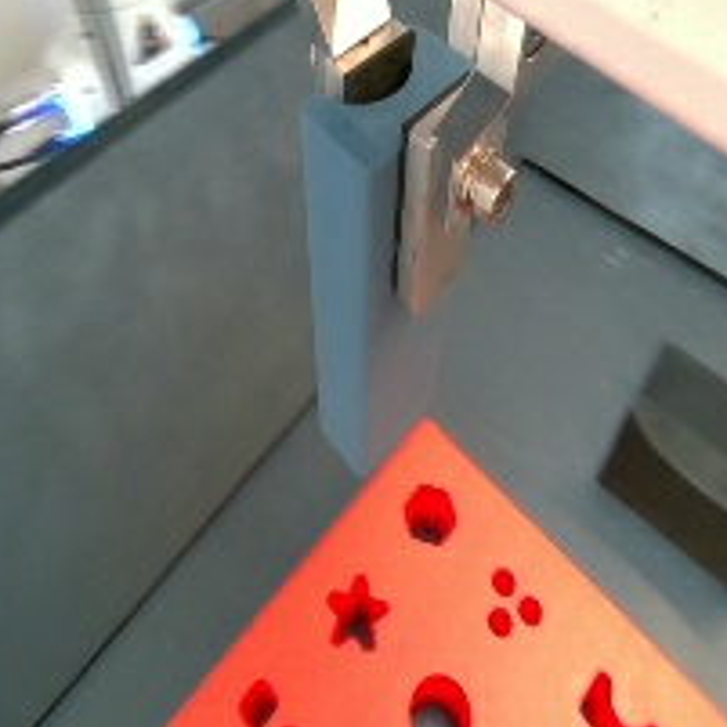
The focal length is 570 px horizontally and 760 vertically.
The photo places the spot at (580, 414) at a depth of forty-eight centimetres.
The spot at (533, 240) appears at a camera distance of fifty-eight centimetres.
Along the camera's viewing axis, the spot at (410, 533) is forty-one centimetres out.
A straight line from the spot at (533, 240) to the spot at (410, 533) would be twenty-nine centimetres long.
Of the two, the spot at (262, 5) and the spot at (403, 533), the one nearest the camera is the spot at (403, 533).
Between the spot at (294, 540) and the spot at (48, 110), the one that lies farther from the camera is the spot at (48, 110).
